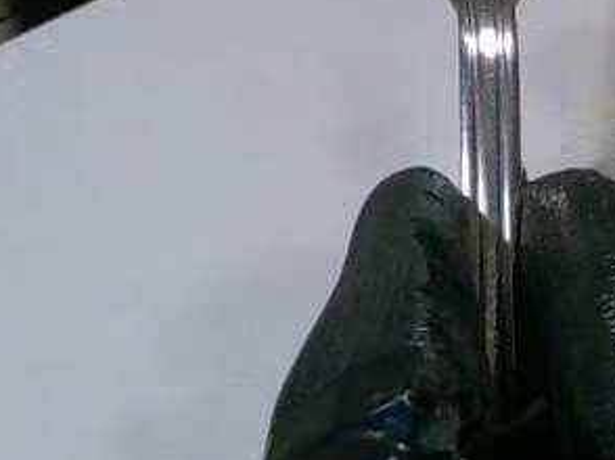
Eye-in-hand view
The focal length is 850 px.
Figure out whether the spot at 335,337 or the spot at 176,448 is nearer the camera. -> spot at 335,337
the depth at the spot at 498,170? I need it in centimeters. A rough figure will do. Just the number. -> 9
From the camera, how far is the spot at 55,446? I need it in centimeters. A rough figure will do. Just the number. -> 23
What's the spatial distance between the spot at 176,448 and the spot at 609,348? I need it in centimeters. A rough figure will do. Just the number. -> 17
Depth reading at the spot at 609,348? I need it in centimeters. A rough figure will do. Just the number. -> 6
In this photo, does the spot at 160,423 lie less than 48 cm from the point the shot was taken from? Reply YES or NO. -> YES
